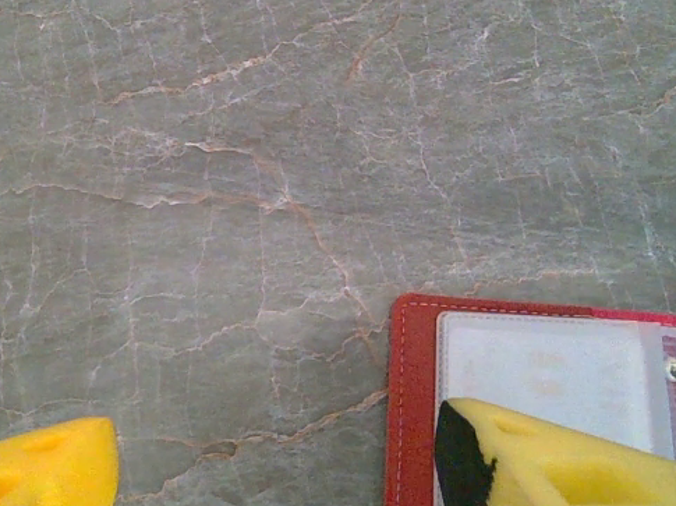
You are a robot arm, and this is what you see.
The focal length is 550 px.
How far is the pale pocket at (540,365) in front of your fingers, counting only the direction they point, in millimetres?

62 millimetres

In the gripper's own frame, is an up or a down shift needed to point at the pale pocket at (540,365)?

down

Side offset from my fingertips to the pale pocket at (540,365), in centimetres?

right 8.0 centimetres

